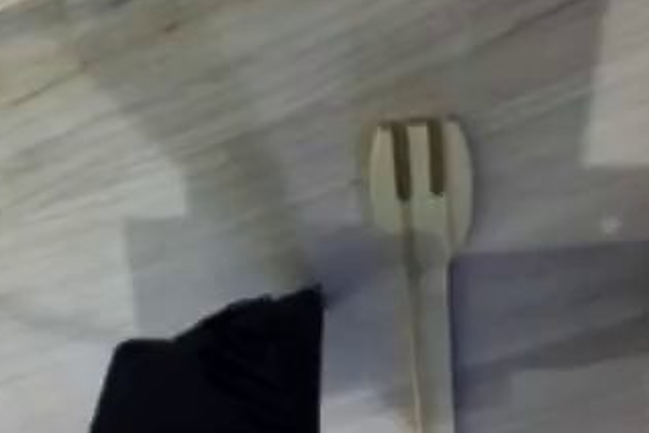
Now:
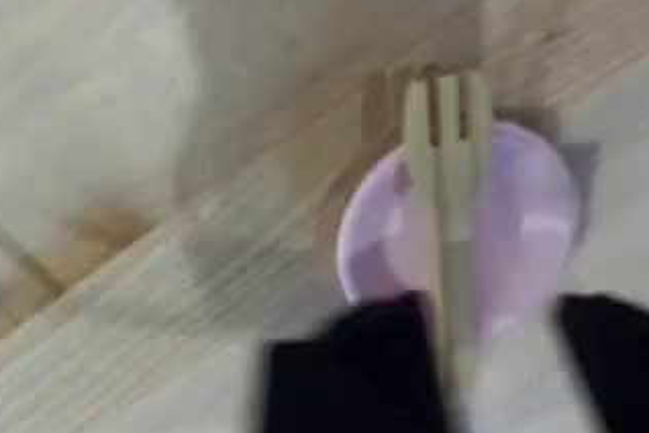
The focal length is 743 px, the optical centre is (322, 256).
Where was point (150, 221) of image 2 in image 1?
out of view
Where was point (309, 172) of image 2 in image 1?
out of view
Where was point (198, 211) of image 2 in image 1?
out of view
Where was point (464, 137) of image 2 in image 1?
moved
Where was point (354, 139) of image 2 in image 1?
out of view
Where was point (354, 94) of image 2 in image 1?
out of view
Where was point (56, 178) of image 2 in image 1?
out of view
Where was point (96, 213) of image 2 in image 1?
out of view
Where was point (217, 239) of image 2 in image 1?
out of view
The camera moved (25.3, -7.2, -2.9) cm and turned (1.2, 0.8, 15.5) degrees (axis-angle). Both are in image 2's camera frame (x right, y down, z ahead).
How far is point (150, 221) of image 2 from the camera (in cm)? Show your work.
In image 1: out of view, so can't triangulate
Depth ≈ 22.5 cm
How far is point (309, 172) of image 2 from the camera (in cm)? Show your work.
In image 1: out of view, so can't triangulate
Depth ≈ 22.6 cm
